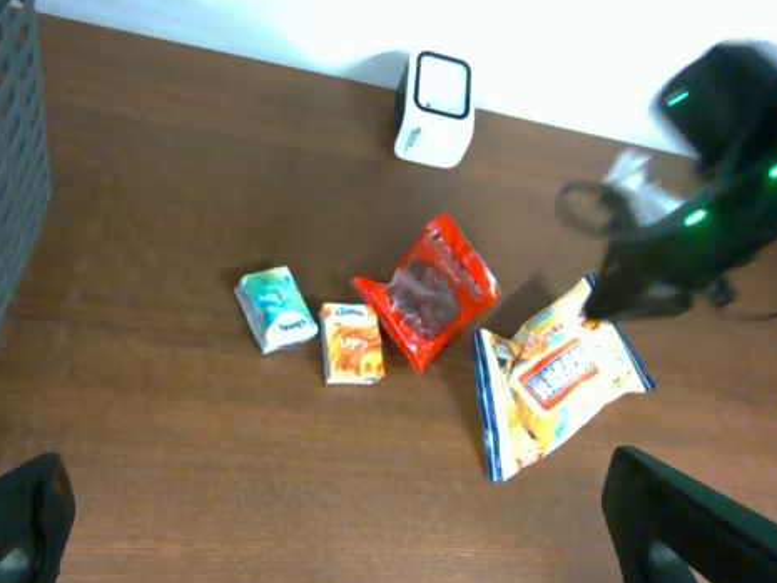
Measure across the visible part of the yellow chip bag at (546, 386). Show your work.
Real size: about 11.0 cm
Opposite edges: (516, 333), (573, 433)
Size in the image = sqrt((573 - 516)^2 + (433 - 333)^2) = 115 px
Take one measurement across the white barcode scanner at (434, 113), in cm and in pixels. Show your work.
Real size: about 13.5 cm
Opposite edges: (433, 165), (436, 54)
Size in the image = sqrt((436 - 433)^2 + (165 - 54)^2) = 111 px
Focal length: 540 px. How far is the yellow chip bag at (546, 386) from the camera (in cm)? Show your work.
Distance from the camera = focal length * real size / size in the image = 540 * 11.0 / 115 = 51.7 cm
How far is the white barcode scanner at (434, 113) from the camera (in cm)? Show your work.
Distance from the camera = focal length * real size / size in the image = 540 * 13.5 / 111 = 65.7 cm
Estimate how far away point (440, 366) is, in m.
0.547
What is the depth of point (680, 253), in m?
0.388
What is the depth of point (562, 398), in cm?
52.1
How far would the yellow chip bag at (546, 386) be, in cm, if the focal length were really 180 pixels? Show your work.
Distance from the camera = focal length * real size / size in the image = 180 * 11.0 / 115 = 17.2 cm
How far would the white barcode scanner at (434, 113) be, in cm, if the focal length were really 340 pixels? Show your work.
Distance from the camera = focal length * real size / size in the image = 340 * 13.5 / 111 = 41.4 cm
